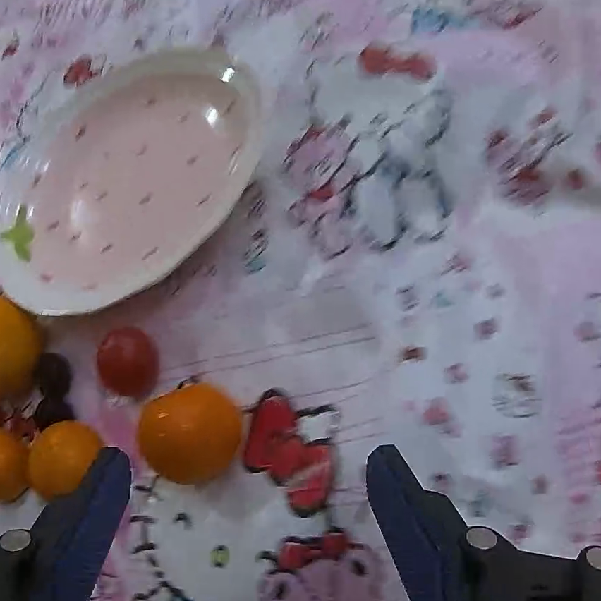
Suppose the pink strawberry-print plate at 142,167 moved straight down the image without any sideways drift. Would it end up in the left half of the frame?
A. yes
B. no
A. yes
Trimming one side off the image so that the pink strawberry-print plate at 142,167 stays in, which side goes, the right or left?
A. left
B. right
B. right
